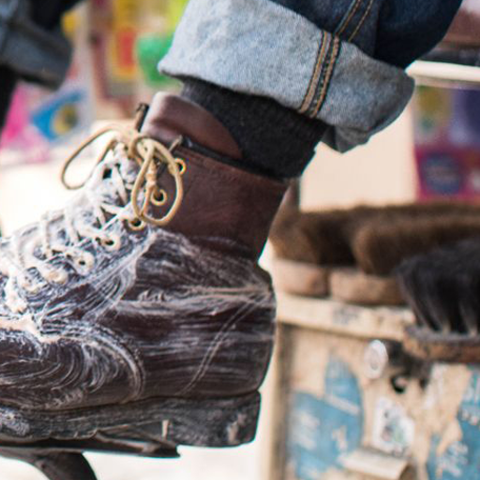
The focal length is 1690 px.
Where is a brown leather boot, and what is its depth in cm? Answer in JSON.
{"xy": [103, 310], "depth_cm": 106.8}
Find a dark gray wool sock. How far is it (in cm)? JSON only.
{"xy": [260, 127], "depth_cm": 109.9}
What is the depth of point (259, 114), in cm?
109.8
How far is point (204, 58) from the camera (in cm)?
110.1
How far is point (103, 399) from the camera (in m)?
1.05
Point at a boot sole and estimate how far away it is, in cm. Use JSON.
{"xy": [85, 427], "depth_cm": 105.2}
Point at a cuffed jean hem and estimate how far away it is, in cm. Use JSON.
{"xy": [285, 62], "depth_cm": 107.7}
